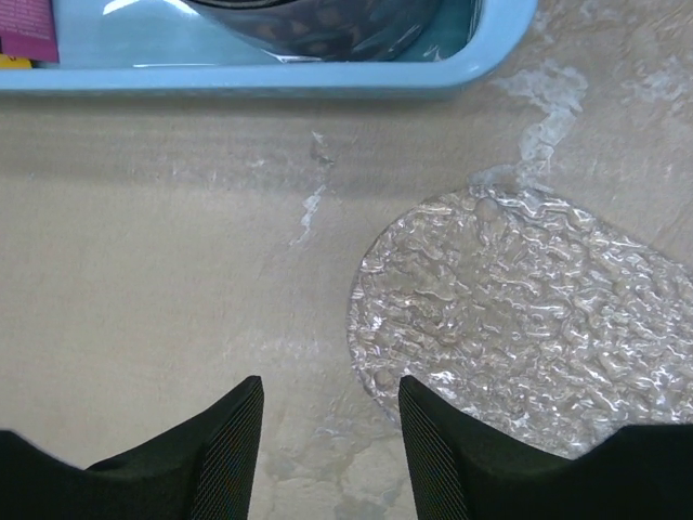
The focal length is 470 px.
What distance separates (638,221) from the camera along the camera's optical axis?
0.172 m

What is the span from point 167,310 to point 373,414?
0.366ft

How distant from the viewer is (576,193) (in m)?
0.176

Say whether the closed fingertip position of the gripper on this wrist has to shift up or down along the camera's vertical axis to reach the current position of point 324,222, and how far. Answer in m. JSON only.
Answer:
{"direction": "up", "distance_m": 0.054}

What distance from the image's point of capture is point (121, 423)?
25.0cm

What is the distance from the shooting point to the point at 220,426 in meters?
0.093

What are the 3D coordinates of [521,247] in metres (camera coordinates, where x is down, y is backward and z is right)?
(-0.005, -0.184, 0.068)

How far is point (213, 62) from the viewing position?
201 mm

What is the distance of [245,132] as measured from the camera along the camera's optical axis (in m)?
0.204

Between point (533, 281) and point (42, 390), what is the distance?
0.266 metres

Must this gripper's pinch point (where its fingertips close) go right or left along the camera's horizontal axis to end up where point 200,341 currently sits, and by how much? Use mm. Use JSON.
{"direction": "left", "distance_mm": 67}

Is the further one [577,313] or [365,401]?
[365,401]

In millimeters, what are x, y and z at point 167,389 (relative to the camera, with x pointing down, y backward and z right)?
(67, -238, -92)

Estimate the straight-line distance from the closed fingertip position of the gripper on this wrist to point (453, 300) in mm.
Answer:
72

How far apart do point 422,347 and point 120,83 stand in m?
0.147

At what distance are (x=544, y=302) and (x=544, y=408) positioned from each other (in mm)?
45

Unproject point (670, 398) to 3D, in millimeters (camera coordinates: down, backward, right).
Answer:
(53, -180, 124)

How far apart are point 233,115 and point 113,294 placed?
11.1 cm

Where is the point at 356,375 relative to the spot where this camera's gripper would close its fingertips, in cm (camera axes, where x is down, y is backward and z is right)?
(1.4, -6.5, 0.9)

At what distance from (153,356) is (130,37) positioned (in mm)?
152

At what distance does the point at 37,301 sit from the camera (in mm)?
251

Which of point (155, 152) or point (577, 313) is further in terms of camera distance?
point (155, 152)

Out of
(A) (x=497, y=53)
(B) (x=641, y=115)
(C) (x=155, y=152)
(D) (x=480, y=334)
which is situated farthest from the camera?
(C) (x=155, y=152)

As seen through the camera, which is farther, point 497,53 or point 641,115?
point 641,115

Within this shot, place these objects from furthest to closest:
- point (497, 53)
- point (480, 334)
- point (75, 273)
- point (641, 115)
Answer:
point (75, 273), point (480, 334), point (641, 115), point (497, 53)

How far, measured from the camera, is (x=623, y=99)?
0.167 m

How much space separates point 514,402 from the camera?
0.195 m
